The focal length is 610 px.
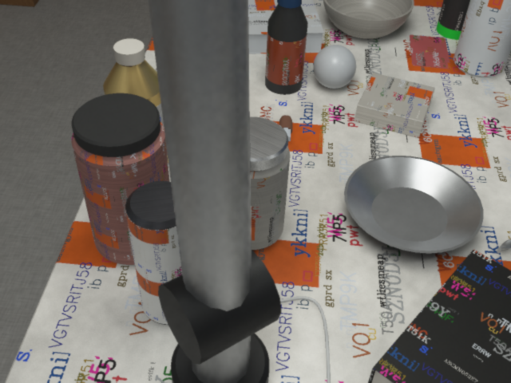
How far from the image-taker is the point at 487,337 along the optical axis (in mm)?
519

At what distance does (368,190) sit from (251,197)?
0.170m

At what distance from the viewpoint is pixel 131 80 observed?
2.014 ft

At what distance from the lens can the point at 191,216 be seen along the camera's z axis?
0.349 m

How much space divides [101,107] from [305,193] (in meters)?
0.253

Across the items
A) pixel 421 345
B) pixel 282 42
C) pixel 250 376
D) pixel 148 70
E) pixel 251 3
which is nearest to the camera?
pixel 250 376

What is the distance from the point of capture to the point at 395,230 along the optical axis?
636mm

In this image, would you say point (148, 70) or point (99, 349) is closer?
point (99, 349)

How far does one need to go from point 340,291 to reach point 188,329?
0.218m

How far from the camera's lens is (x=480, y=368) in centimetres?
49.8

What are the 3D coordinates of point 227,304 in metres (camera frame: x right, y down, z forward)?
(-0.018, 0.074, 0.399)

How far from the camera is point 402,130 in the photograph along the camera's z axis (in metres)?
0.754

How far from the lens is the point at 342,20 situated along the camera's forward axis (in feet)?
2.878

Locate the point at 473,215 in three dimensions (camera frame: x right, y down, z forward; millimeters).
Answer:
(226, 25, 633)

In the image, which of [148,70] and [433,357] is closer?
[433,357]

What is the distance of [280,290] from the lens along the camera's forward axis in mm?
581

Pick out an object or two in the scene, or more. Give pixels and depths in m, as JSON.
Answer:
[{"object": "jar", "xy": [116, 163], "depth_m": 0.501}, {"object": "plug", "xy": [287, 124], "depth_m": 0.743}]

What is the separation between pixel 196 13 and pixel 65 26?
2096 mm
